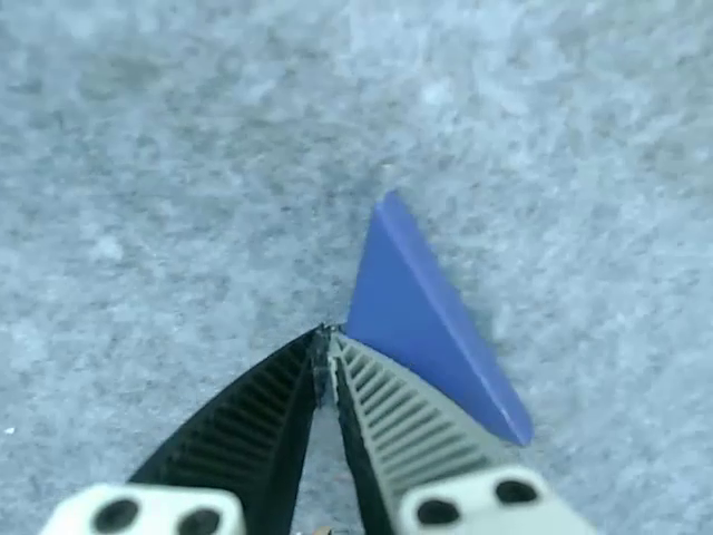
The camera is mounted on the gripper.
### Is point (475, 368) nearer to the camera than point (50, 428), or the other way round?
point (475, 368)

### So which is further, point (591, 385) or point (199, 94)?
point (591, 385)

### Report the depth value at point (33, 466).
15 centimetres

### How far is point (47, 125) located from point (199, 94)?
3 centimetres

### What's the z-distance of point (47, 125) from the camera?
10 centimetres

